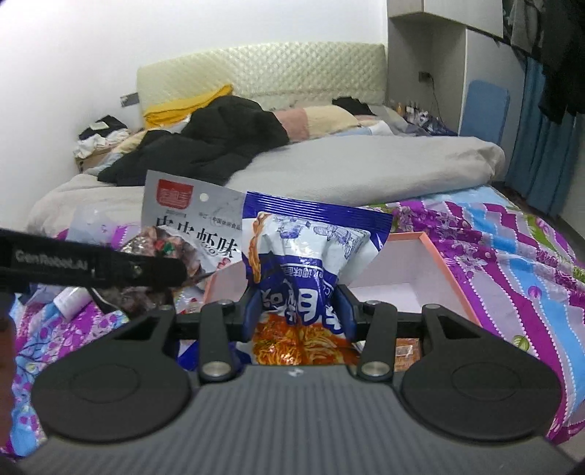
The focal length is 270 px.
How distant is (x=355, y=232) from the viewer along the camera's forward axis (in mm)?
163

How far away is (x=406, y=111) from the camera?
73.47 inches

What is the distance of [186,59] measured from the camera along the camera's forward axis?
1.52 m

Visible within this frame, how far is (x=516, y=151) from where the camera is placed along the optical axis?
5.677 feet

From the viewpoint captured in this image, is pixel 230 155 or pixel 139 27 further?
pixel 139 27

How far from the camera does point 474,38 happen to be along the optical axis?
1.20 metres

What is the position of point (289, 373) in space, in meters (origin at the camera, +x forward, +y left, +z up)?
(0.056, 0.002, -0.034)

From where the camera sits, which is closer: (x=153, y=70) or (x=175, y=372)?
(x=175, y=372)

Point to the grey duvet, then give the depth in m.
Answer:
(365, 168), 0.764 m

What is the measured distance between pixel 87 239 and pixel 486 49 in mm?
2331

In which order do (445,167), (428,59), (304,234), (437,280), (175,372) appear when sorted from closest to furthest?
(175,372) < (304,234) < (437,280) < (445,167) < (428,59)

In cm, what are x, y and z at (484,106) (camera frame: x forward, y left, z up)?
(130.1, -120.1, 76.5)

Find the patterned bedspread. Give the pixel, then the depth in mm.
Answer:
(512,255), 465 mm

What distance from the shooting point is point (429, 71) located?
1736mm

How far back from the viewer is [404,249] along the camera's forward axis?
43.8 centimetres

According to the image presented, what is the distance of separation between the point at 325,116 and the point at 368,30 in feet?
3.72

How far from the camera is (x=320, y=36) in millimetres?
1607

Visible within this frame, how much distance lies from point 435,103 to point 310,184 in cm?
176.4

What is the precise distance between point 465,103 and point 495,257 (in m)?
1.53
